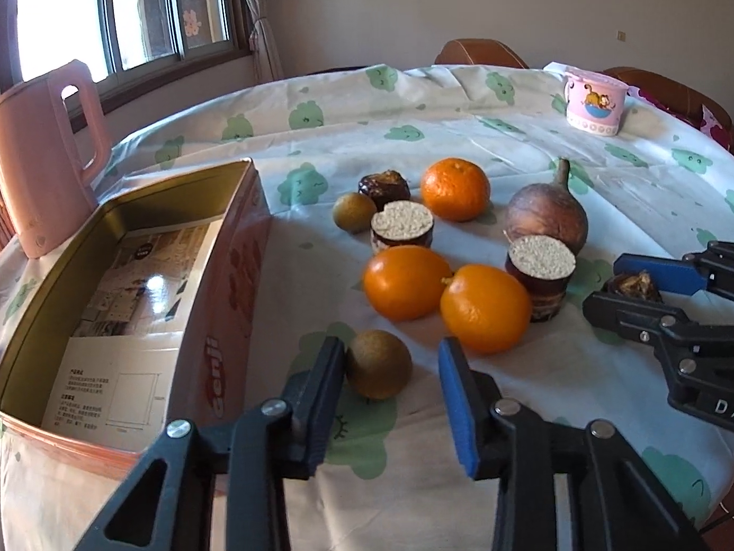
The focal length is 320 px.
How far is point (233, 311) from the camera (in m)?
0.133
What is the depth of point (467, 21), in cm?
184.6
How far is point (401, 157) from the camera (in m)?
0.285
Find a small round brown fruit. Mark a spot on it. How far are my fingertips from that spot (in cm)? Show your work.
Where the fingertips would meet: pixel (389, 349), depth ≈ 13.1 cm
Small round brown fruit: pixel (377, 355), depth ≈ 10.7 cm
Forward = object depth - fingertip depth = 10.7 - 13.1 = -2.4 cm
Right of the fingertips ≈ -0.4 cm
Down from the fingertips ≈ -0.4 cm
Distance = √(forward² + right² + down²) = √((-2.4)² + (-0.4)² + (-0.4)²) = 2.5 cm
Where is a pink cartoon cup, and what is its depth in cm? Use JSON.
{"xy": [595, 96], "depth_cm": 33.5}
